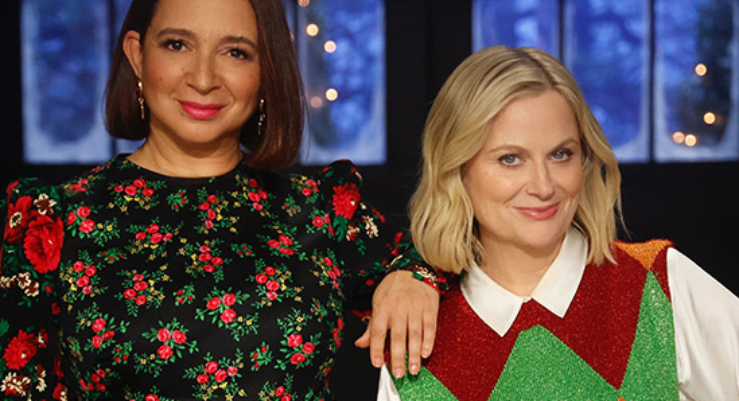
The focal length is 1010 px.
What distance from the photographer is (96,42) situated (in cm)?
331

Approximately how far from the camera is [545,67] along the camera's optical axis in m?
1.67

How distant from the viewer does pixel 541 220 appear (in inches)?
64.0

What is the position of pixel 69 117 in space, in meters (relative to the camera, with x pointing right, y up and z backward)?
(-0.98, 0.27, -3.32)

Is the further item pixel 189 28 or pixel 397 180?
pixel 397 180

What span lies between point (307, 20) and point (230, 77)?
1.74 meters

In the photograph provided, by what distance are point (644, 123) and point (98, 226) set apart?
225 centimetres

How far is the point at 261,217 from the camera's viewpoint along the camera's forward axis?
176cm

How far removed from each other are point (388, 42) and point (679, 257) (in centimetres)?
182

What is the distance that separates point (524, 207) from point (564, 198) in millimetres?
69

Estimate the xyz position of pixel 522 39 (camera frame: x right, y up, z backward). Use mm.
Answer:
(518, 544, -3386)

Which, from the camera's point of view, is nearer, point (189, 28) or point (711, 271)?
point (189, 28)

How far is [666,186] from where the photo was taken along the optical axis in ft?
11.1

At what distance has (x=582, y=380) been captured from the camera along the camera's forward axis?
1.66 m

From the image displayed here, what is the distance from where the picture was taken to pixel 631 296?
1.69 meters

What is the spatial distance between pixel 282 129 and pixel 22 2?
188cm

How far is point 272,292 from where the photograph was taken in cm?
166

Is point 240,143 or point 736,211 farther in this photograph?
point 736,211

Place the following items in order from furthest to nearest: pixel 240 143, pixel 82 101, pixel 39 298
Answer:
pixel 82 101 → pixel 240 143 → pixel 39 298

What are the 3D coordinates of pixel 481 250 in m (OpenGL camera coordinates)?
(0.20, -0.09, -1.78)

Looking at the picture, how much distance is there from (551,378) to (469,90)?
19.7 inches

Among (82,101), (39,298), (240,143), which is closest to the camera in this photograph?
(39,298)

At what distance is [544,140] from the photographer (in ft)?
5.32
